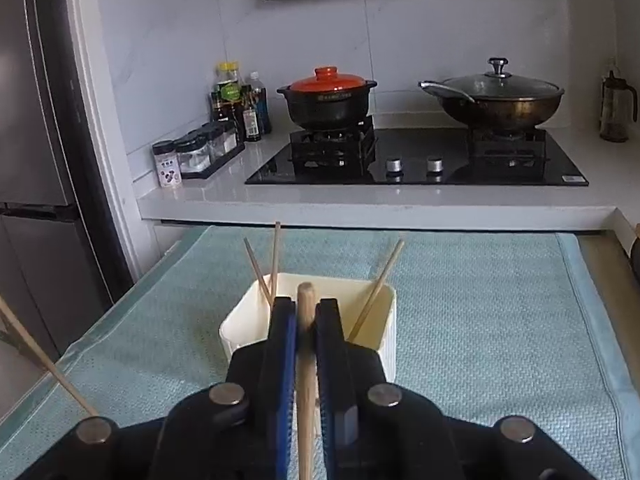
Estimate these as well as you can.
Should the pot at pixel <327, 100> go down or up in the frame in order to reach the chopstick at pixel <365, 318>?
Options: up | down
down
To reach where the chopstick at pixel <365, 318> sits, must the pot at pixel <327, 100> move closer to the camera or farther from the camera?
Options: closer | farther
closer
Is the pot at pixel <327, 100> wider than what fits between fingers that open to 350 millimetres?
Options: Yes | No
No
